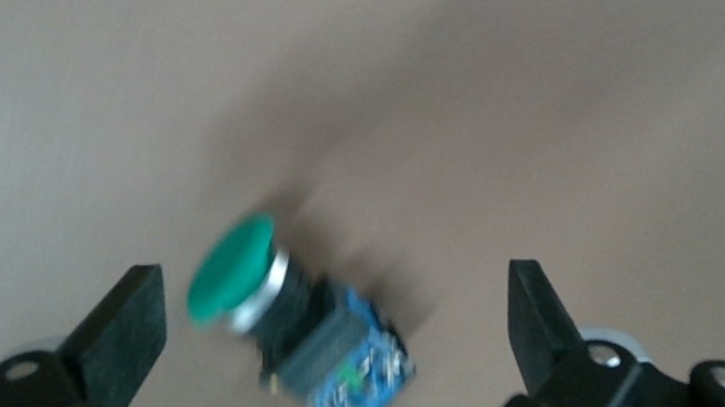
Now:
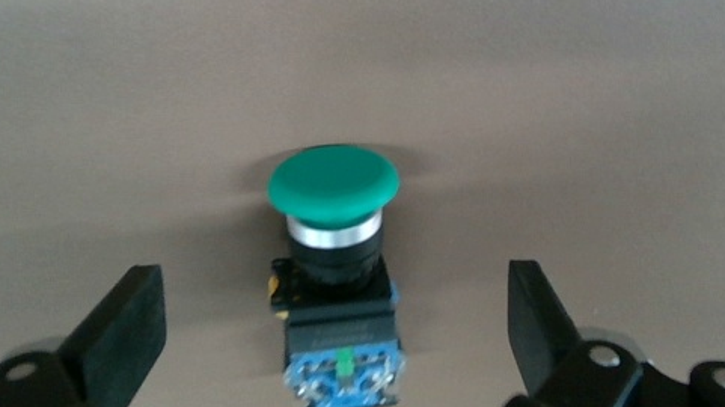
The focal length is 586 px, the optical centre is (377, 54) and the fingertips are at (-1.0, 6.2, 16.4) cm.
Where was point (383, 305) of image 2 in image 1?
[339, 315]
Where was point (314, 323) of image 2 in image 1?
[299, 370]
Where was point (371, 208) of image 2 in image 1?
[266, 251]
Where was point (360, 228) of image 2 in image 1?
[272, 277]
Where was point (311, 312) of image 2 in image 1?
[291, 364]
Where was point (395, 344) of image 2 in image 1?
[376, 332]
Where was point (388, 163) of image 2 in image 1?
[260, 219]
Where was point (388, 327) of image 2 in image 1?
[358, 327]
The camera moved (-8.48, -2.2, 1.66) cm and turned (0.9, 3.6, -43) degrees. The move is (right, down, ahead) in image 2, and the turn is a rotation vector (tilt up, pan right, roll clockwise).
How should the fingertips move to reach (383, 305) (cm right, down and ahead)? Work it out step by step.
In image 1: (339, 315)
Lens distortion: small
Corrected for the turn = (339, 315) rotated by (-0.9, -3.6, 43) degrees = (129, 218)
Shift in x = 129 - 383 = -254 px
Pixels from centre = 129 - 377 = -248 px
Depth = (focal length * move right - pixels from centre * move ahead) / shift = (586 * (-8.48) - (-248) * 1.66) / (-254) = (-4969.28 - (-411.68)) / (-254) = -4557.6 / (-254) = 17.9 cm
Right of the camera = (x - centre x) * depth / focal length = (383 - 377) * 17.9 / 586 = 0.2 cm
Down from the camera = (y - centre y) * depth / focal length = (305 - 54) * 17.9 / 586 = 7.7 cm
Offset = (right, down, depth) - fingertips = (0.2, 7.7, 17.9) - (-1.0, 6.2, 16.4) = (1.2, 1.5, 1.5) cm
Would closing now pinch that exact spot? maybe
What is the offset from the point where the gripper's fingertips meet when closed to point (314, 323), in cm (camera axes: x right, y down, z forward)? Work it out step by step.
In image 1: (299, 370)
Lens distortion: small
Corrected for the turn = (299, 370) rotated by (-0.9, -3.6, 43) degrees = (59, 232)
Shift in x = 59 - 314 = -255 px
Pixels from centre = 59 - 377 = -318 px
Depth = (focal length * move right - pixels from centre * move ahead) / shift = (586 * (-8.48) - (-318) * 1.66) / (-255) = (-4969.28 - (-527.88)) / (-255) = -4441.4 / (-255) = 17.4 cm
Right of the camera = (x - centre x) * depth / focal length = (314 - 377) * 17.4 / 586 = -1.9 cm
Down from the camera = (y - centre y) * depth / focal length = (323 - 54) * 17.4 / 586 = 8.0 cm
Offset = (right, down, depth) - fingertips = (-1.9, 8.0, 17.4) - (-1.0, 6.2, 16.4) = (-0.9, 1.8, 1.0) cm
Would closing now pinch that exact spot? no
